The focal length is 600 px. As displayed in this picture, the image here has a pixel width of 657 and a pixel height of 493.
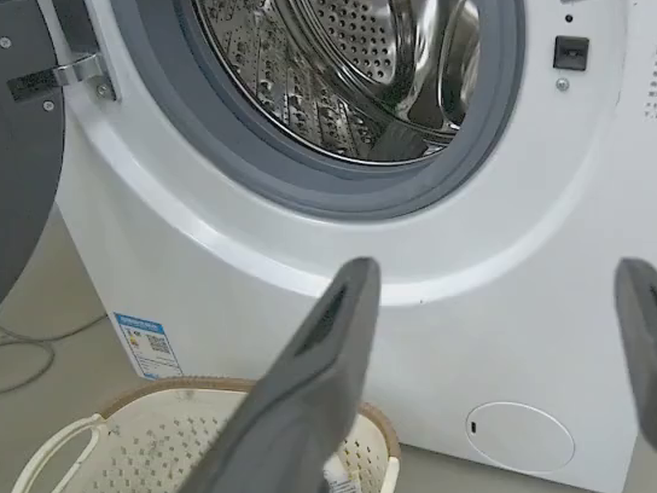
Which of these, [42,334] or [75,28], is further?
[42,334]

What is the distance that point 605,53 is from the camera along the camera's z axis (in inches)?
13.96

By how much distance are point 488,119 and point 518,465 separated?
390 millimetres

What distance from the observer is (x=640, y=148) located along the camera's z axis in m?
0.359

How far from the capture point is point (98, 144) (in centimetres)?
62.2

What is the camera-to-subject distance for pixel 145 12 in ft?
1.751

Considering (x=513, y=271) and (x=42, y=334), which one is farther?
(x=42, y=334)

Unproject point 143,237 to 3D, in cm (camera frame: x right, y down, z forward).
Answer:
(-18.1, -0.9, 66.7)

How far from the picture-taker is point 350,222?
550 mm

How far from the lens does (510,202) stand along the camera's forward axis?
0.454 m

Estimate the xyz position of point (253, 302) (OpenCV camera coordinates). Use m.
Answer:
(-0.073, 0.058, 0.647)

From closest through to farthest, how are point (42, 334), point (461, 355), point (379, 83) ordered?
1. point (461, 355)
2. point (379, 83)
3. point (42, 334)

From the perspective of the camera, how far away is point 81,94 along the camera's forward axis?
604mm

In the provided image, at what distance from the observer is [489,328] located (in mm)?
516

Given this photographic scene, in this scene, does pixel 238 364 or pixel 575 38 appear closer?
pixel 575 38

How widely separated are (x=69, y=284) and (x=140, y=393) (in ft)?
1.764

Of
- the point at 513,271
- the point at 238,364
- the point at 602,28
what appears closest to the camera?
the point at 602,28

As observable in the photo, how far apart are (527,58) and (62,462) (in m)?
0.750

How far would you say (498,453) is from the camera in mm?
612

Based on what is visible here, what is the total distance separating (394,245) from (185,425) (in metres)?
0.306

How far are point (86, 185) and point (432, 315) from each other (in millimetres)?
370

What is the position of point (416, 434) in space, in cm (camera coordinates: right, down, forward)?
(9.6, 20.9, 65.6)

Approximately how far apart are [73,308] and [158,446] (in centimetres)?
46.3
